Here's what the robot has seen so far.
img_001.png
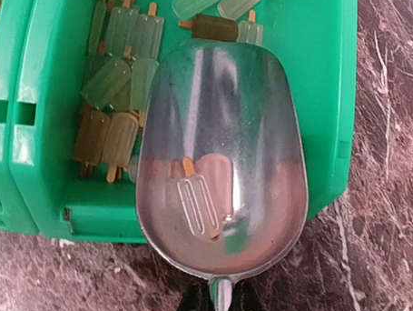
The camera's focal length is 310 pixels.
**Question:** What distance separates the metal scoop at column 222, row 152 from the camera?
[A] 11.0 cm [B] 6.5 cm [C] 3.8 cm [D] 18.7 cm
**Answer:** A

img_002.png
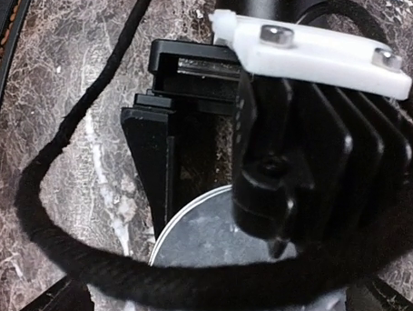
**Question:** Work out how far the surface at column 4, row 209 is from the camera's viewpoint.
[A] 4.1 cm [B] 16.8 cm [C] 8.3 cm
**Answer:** B

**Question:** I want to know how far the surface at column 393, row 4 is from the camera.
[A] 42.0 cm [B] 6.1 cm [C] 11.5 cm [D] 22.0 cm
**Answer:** D

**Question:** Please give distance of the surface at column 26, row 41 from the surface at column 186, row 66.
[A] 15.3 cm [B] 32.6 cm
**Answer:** A

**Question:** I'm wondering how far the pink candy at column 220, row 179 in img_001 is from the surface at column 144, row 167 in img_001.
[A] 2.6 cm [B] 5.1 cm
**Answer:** A

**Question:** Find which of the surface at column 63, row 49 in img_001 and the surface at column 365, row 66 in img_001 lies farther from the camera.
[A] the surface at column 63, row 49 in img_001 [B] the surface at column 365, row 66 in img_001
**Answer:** B

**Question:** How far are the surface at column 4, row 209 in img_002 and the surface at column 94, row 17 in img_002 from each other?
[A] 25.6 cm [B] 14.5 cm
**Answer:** B

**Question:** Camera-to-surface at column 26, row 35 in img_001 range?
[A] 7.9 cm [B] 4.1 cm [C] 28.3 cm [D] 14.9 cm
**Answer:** A

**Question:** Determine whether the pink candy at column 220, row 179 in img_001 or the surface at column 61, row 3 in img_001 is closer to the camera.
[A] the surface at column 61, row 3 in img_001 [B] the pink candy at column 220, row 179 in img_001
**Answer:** A

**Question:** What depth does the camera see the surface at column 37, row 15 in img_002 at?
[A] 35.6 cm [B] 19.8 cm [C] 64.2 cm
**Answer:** B

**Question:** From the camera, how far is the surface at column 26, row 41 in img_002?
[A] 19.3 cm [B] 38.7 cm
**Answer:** A

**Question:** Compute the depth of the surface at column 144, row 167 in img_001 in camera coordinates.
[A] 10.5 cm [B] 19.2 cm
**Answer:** A

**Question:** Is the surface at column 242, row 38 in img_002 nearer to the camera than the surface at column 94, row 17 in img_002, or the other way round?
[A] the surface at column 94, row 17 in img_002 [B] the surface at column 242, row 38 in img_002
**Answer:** B

